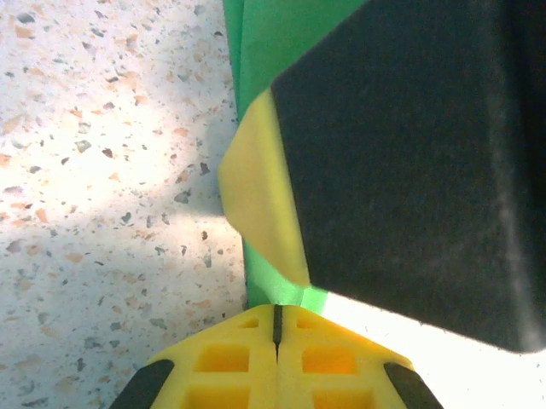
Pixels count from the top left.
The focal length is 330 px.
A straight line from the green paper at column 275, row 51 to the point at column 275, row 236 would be 0.068 metres long.
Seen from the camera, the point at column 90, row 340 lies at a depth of 0.077 metres.
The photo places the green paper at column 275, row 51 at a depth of 0.103 metres.
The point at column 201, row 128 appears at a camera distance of 0.092 metres.
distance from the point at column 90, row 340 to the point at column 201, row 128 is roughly 0.060 metres
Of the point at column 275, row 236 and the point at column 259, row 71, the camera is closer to the point at column 275, row 236.
